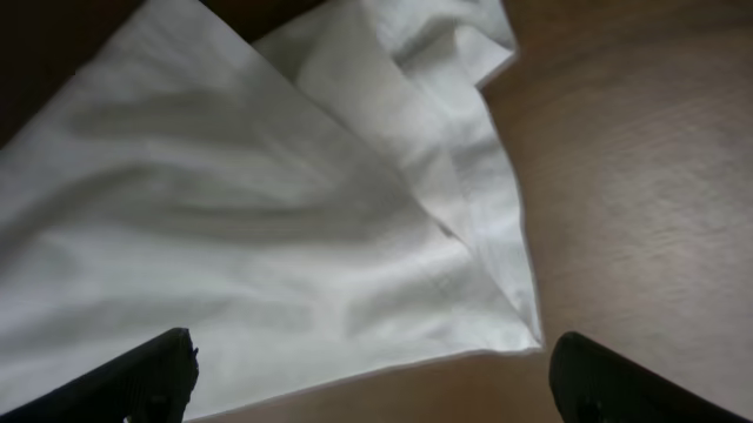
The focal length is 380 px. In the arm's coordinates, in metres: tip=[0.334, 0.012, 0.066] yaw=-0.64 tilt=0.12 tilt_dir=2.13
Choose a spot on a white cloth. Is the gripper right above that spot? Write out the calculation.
White cloth: pixel (273, 212)
Spot straight below the gripper: (393, 229)
Offset right in the image ~ -0.052 m
Offset up in the image ~ 0.006 m
Image right, in the arm's axes = (cos(yaw), sin(yaw)) = (cos(-0.64), sin(-0.64)) = (0.802, -0.597)
Image up, in the arm's axes = (-sin(yaw), cos(yaw)) = (0.597, 0.802)
Move = offset right * image right + offset up * image up = -0.052 * (0.802, -0.597) + 0.006 * (0.597, 0.802) = (-0.038, 0.036) m
New position = tip + move = (0.334, 0.012) + (-0.038, 0.036) = (0.296, 0.048) m
Distance to move = sqrt((-0.038)**2 + 0.036**2) = 0.052 m
Lined up (within 0.02 m)? 0.052 >= 0.02, so no
